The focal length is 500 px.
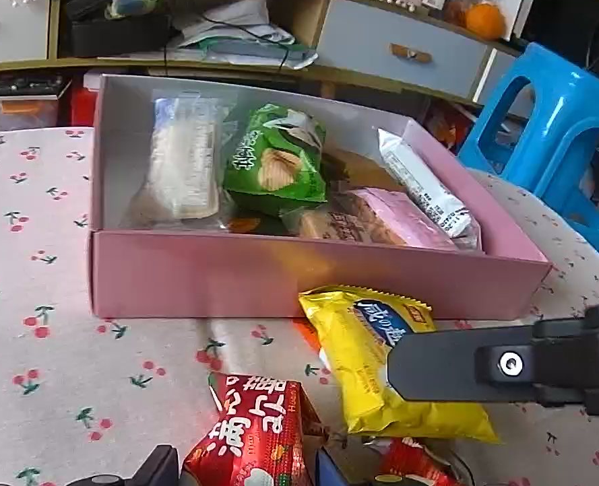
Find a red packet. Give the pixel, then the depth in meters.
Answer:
(250, 470), 0.128 meters

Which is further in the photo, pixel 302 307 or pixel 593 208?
pixel 593 208

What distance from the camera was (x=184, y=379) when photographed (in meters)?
0.19

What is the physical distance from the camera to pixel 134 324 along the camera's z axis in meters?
0.20

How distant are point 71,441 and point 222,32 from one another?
0.95 m

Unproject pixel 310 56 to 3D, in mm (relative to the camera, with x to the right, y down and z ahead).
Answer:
(31, -399, 1016)

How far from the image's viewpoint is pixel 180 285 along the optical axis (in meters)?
0.20

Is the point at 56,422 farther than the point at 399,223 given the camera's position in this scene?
No

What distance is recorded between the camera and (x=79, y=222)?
9.82 inches

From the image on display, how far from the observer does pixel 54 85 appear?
34.77 inches

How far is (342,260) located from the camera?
0.22 metres

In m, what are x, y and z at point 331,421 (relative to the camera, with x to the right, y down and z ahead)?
(0.013, 0.070, 0.192)

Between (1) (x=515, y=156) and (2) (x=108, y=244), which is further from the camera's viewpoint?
(1) (x=515, y=156)

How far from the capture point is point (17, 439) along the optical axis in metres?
0.14

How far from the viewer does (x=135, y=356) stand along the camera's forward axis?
18.9 centimetres

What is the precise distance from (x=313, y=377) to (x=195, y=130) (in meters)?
0.15

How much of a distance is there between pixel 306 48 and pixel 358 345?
0.95 m
